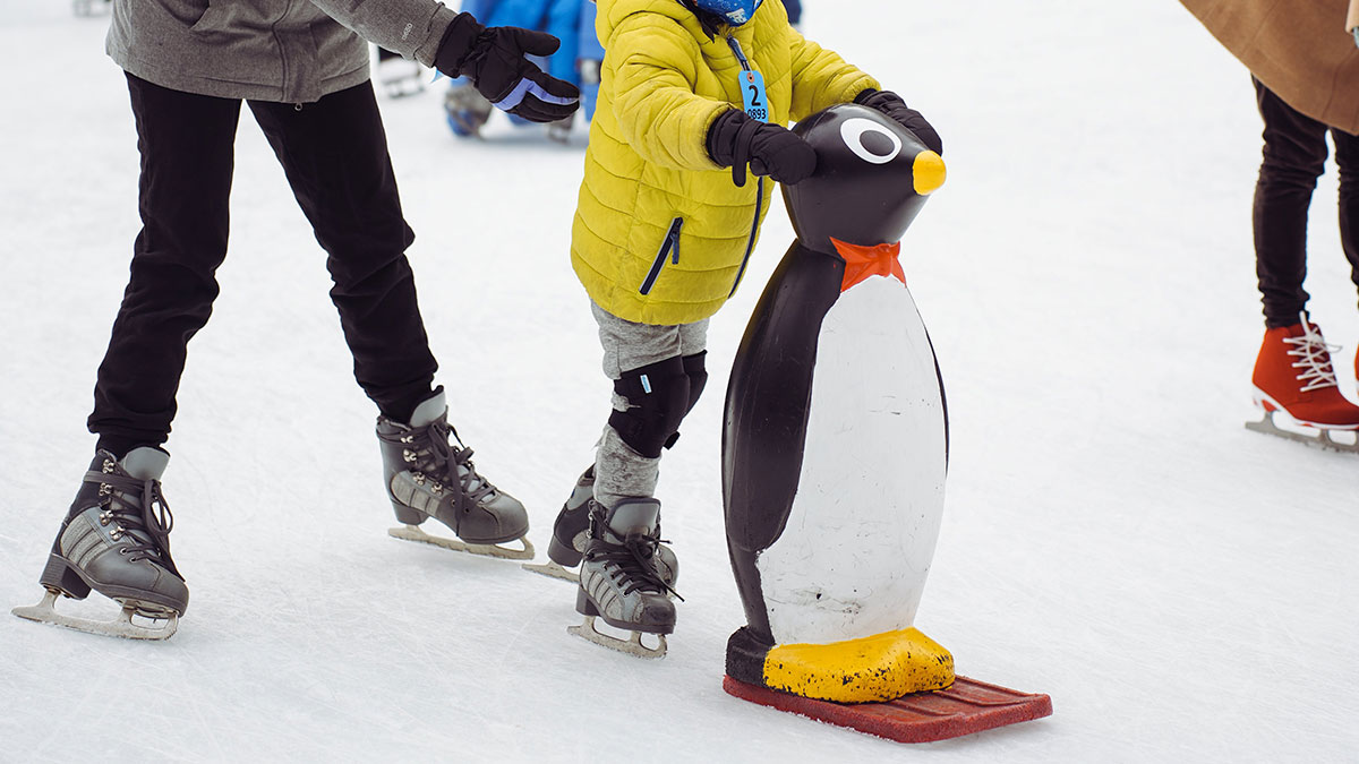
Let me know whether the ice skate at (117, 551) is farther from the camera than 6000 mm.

no

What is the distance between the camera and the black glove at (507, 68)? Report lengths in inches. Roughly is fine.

Looks like 113 in.

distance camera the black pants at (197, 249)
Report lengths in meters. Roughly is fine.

That's 3.03 m.

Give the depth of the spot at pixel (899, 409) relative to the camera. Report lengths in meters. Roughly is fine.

Depth: 2.77 m.

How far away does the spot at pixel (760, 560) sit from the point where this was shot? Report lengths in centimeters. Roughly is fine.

Its depth is about 285 cm.

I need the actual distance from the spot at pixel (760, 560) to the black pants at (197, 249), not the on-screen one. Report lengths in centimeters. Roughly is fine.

Around 94 cm.

